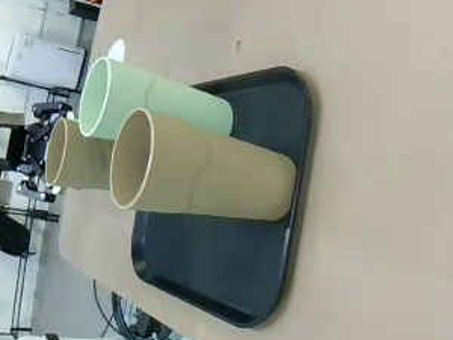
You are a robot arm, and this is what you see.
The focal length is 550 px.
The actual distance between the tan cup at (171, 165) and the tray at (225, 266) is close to 20 centimetres.
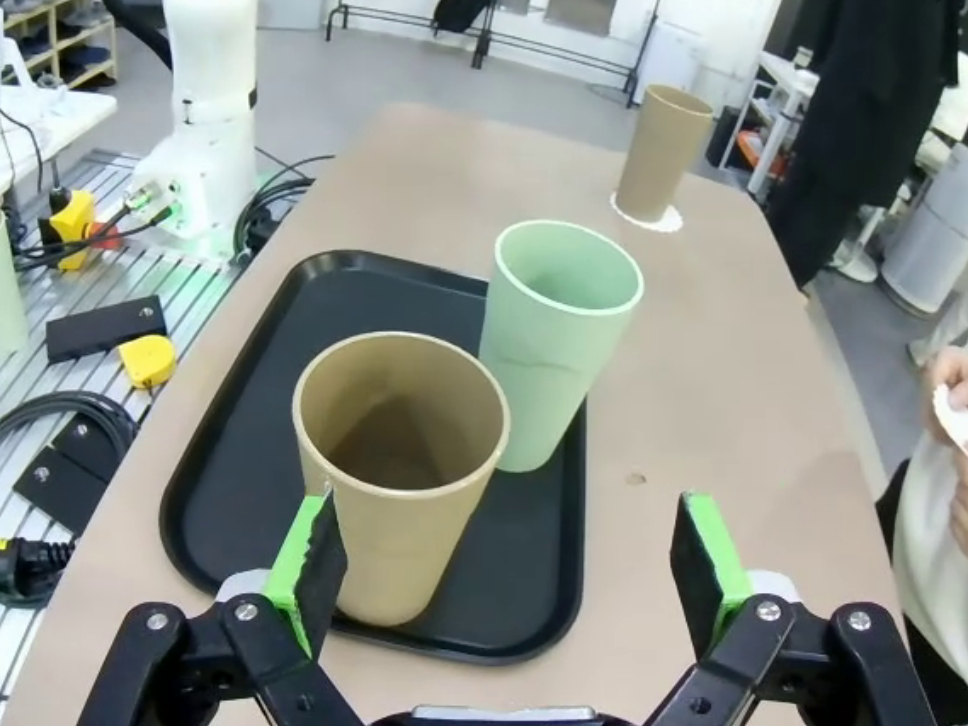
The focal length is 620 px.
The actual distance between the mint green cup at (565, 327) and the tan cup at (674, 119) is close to 43 centimetres.
